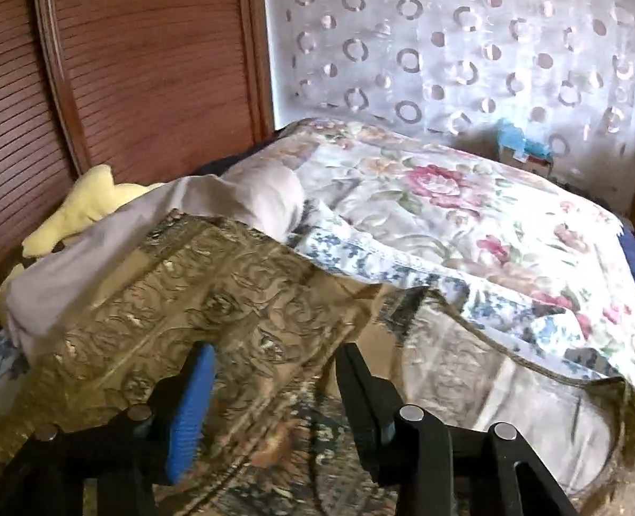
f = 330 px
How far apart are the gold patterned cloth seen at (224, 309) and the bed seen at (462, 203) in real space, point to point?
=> 82.9 cm.
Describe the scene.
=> A bed with a brown wooden headboard is covered with rumpled floral bedding and a gold patterned cloth. A yellow soft item lies near the headboard, and a pale curtain with a circle pattern hangs behind the bed. Two black gripper fingers, one with a blue pad, reach in from the bottom.
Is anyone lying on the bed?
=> No, nobody is.
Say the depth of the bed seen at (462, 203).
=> 86.1 cm.
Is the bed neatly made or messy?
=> Messy
